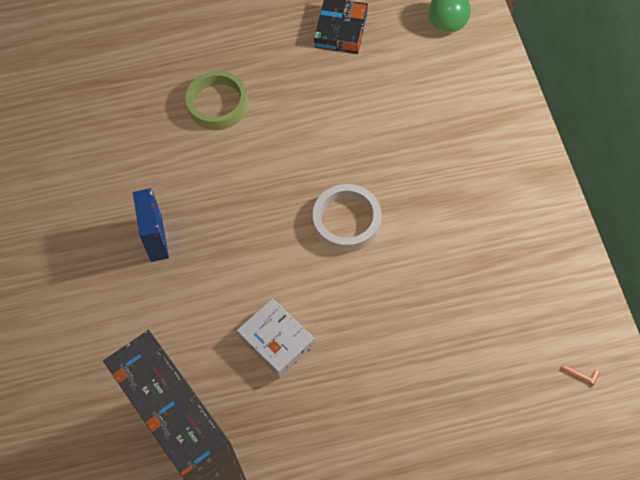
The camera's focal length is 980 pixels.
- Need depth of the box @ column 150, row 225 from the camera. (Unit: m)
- That's 1.33 m.
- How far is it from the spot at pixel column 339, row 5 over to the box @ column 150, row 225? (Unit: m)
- The distance is about 0.50 m.
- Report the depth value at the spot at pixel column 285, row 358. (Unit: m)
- Roughly 1.30 m.
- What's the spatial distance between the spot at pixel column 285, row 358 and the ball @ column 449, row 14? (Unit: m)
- approx 0.60 m
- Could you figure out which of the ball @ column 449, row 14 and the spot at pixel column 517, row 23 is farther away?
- I think the spot at pixel column 517, row 23.
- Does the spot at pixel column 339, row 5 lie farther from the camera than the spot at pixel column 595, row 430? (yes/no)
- yes
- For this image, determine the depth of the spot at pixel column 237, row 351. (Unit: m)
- It's 1.34 m away.
